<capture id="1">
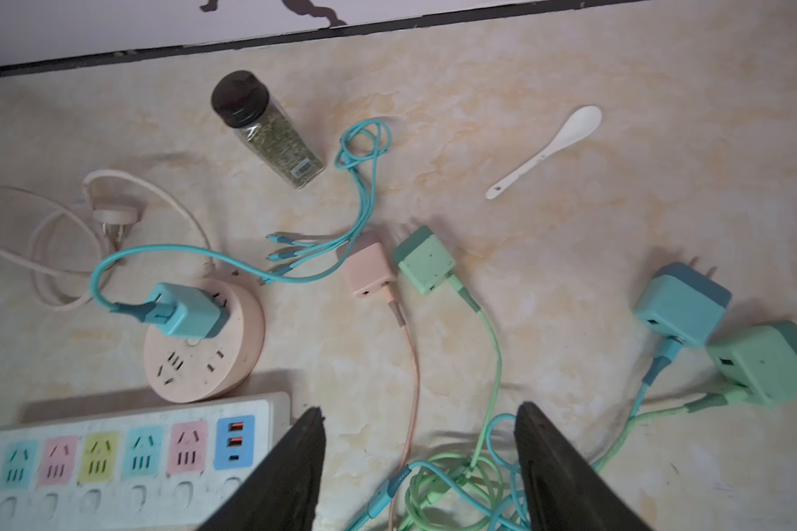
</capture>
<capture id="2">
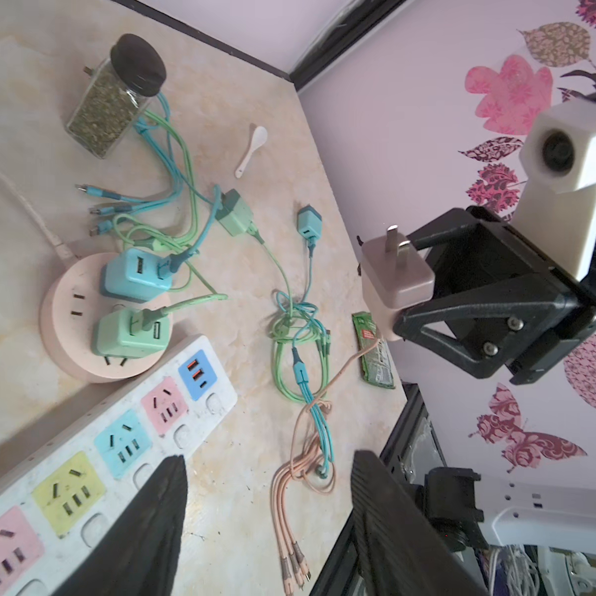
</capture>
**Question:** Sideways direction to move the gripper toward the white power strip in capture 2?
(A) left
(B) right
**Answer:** A

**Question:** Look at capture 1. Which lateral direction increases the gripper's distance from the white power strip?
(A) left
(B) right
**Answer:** B

